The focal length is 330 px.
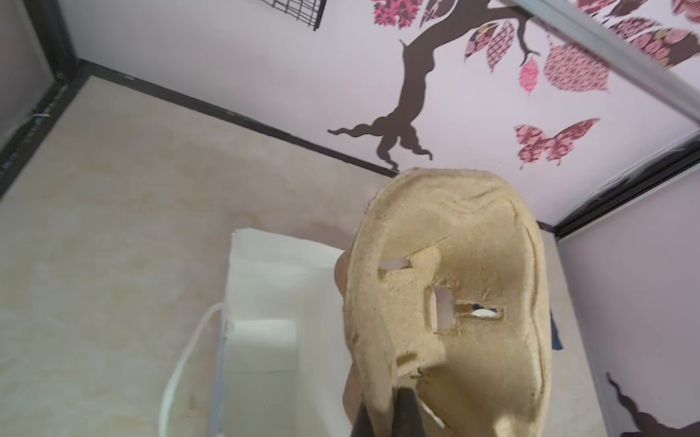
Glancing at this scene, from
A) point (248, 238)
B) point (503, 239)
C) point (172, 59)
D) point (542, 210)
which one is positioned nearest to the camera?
point (503, 239)

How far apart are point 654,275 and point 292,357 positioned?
824mm

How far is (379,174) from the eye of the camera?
0.763m

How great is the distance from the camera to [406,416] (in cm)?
7.9

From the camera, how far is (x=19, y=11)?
533mm

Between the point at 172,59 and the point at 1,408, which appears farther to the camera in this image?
the point at 172,59

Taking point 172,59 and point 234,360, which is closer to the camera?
point 234,360

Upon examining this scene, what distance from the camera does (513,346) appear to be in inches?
5.27

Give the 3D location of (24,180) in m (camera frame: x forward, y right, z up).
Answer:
(0.503, -0.445, 0.048)

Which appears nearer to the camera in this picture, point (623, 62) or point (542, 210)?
point (623, 62)

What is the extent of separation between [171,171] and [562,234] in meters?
1.021

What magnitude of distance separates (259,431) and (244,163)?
0.418 m

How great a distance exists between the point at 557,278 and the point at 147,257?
2.974 ft

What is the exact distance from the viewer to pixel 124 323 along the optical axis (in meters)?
0.461

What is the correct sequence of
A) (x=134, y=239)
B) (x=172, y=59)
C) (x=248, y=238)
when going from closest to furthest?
(x=248, y=238)
(x=134, y=239)
(x=172, y=59)

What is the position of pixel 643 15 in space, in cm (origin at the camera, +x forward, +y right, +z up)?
(49.2, 47.2, 30.5)

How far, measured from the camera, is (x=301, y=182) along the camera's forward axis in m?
0.669

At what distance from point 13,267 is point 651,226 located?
1.180 metres

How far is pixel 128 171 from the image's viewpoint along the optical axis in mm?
558

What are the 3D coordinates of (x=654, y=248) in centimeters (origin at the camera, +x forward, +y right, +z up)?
(71.6, 72.4, -6.7)

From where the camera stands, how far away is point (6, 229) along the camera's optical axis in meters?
0.469

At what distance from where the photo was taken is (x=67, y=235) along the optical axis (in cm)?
48.8

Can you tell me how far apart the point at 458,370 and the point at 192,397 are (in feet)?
1.401
